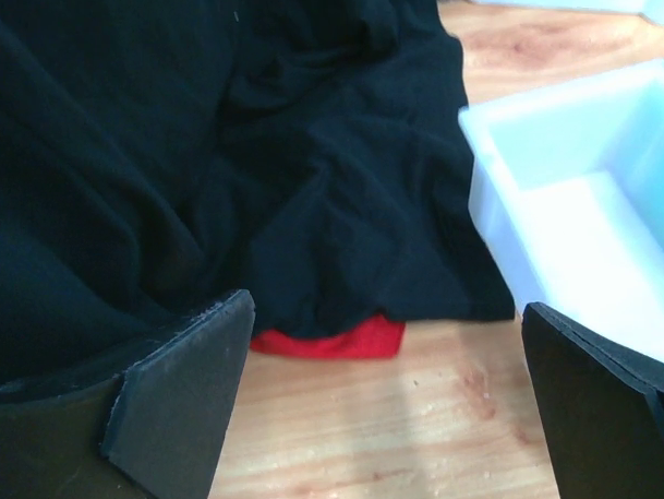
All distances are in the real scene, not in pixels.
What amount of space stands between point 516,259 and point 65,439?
0.647 feet

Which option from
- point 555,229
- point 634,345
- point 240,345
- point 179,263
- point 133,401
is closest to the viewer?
point 133,401

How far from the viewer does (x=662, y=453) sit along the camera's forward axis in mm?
67

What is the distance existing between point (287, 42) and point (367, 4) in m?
0.070

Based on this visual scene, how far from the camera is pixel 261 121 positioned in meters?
0.346

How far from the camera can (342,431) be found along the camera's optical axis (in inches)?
9.72

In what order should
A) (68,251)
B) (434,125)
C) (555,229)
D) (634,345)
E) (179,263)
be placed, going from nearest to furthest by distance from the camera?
(68,251), (179,263), (634,345), (555,229), (434,125)

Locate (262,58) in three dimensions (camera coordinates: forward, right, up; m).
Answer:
(0.353, -0.050, 0.140)

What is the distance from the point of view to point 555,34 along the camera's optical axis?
374 millimetres

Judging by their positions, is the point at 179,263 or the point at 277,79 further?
the point at 277,79

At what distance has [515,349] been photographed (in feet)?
0.823

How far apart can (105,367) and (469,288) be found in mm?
204

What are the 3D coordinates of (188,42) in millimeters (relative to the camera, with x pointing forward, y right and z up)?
(215, -63, 91)

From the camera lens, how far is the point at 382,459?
0.237 m

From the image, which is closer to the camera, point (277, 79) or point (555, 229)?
point (555, 229)

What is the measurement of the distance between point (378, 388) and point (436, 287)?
0.063 m

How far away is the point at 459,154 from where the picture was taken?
293 mm

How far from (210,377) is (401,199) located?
0.190 metres

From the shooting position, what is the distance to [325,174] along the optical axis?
285 millimetres

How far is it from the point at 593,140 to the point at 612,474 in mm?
232

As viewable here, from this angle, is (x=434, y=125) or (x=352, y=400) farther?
(x=434, y=125)

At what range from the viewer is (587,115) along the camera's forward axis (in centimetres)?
24.2

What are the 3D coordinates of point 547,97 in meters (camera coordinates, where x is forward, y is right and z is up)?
(0.237, 0.114, 0.081)
